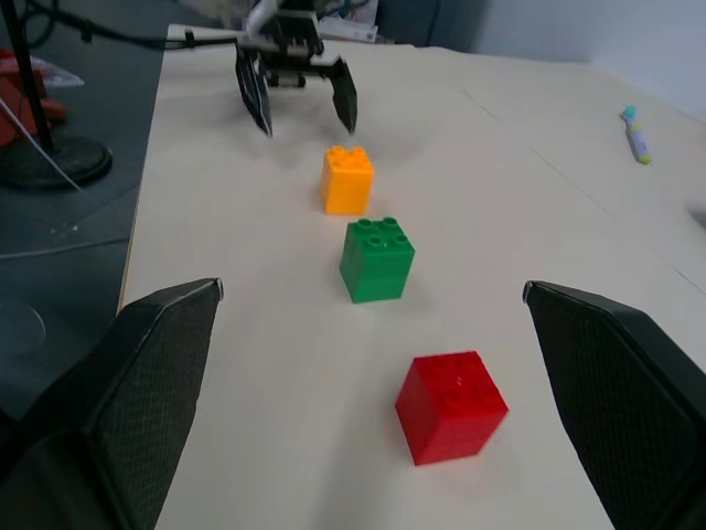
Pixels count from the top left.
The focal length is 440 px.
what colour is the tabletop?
The tabletop is off-white.
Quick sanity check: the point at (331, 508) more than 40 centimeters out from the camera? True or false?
False
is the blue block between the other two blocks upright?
The block between the other two is green, not blue.
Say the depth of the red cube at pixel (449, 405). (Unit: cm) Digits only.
16.3
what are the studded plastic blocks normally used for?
Stacking and building toys
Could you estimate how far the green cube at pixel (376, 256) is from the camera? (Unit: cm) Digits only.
23.2
